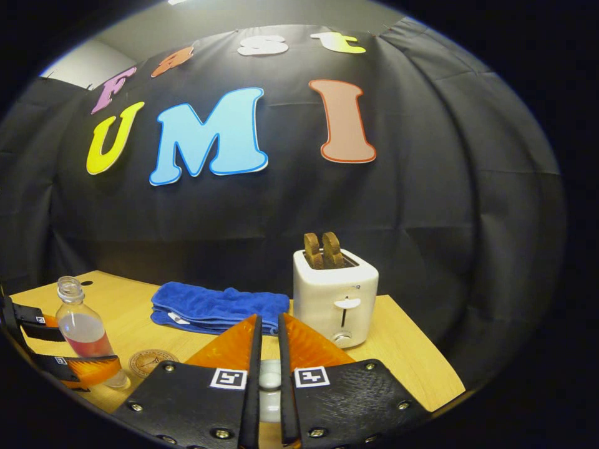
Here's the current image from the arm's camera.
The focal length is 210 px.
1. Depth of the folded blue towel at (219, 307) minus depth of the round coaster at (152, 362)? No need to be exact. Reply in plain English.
Taking the round coaster at (152, 362) as the reference, the folded blue towel at (219, 307) is farther away by 19 cm.
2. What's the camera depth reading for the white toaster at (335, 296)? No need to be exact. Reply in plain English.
The estimated depth of the white toaster at (335, 296) from the camera is 26 cm.
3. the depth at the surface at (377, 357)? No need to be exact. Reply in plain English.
From the lens, the surface at (377, 357) is about 25 cm away.
